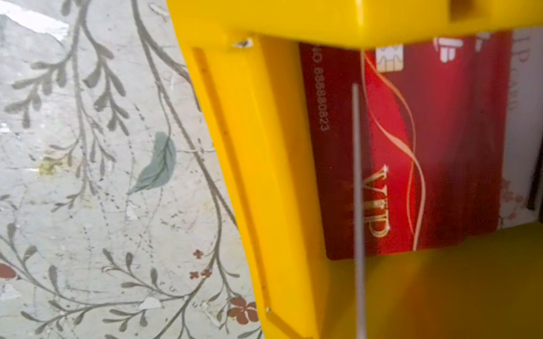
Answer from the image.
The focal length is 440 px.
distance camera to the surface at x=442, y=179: 15 cm.
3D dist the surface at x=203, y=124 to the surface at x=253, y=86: 6 cm.
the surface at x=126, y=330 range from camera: 21 cm.
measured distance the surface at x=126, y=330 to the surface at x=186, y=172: 8 cm.
